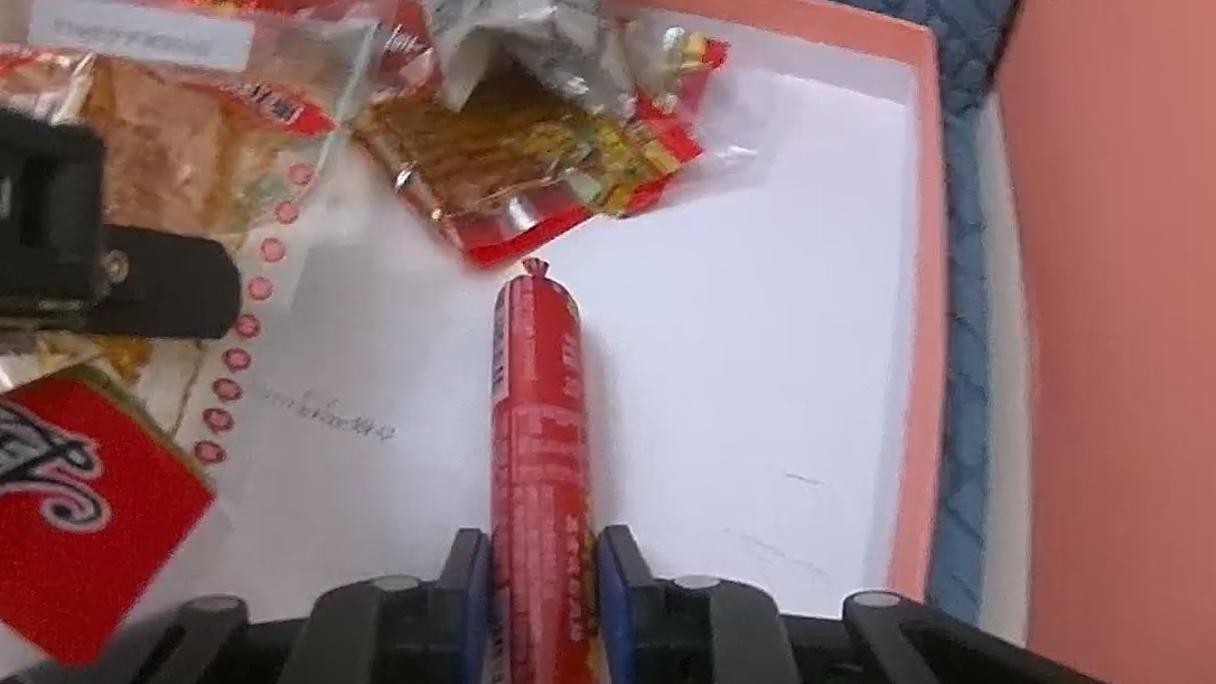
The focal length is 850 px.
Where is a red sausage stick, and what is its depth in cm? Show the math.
Position in the image: (538, 419)
Opposite edges: (490, 519), (593, 514)
Size in the image = sqrt((593 - 490)^2 + (519 - 514)^2) = 103 px
True size: about 1.7 cm
Depth = focal length * true size / size in the image = 850 * 1.7 / 103 = 14.0 cm
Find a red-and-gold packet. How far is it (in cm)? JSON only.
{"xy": [523, 160], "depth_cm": 23.9}
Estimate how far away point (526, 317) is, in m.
0.16
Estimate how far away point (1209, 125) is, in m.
0.12
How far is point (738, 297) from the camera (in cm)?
22.8
